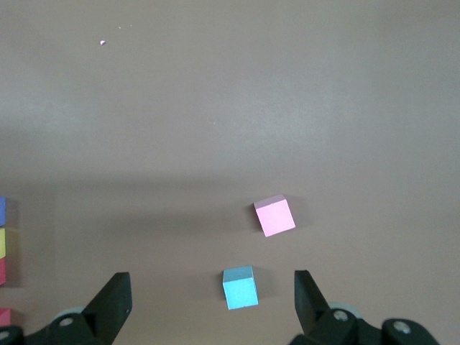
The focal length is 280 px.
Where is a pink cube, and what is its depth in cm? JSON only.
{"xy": [274, 212], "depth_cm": 52.9}
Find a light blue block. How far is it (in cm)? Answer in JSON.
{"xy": [240, 289], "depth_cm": 54.8}
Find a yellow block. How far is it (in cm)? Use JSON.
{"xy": [2, 229], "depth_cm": 58.8}
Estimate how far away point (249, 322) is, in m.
0.618
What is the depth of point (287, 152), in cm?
57.6
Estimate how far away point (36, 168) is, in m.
0.588
